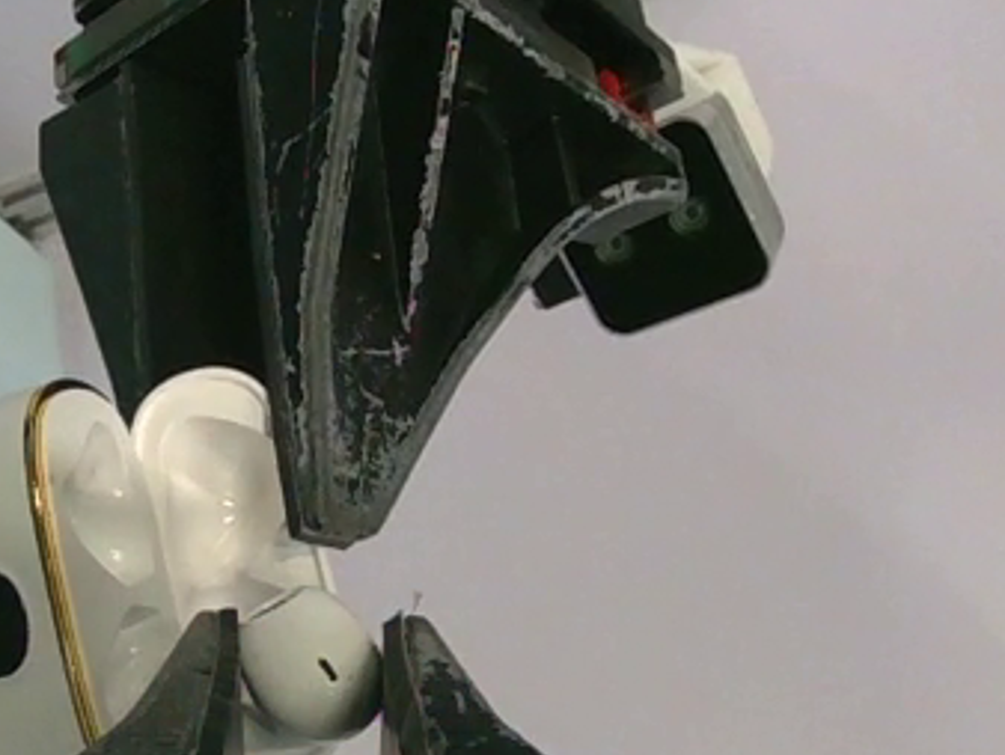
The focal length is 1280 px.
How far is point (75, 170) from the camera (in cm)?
19.7
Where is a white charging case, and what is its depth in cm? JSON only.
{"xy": [75, 530], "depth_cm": 14.7}
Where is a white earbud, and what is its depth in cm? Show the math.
Position in the image: (304, 643)
Opposite edges: (277, 599), (346, 737)
Apparent size = sqrt((346 - 277)**2 + (737 - 599)**2) = 154 px
True size ~ 1.7 cm
Depth = focal length * true size / apparent size = 1280 * 1.7 / 154 = 14.1 cm
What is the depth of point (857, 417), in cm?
64.1
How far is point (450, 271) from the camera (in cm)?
18.6
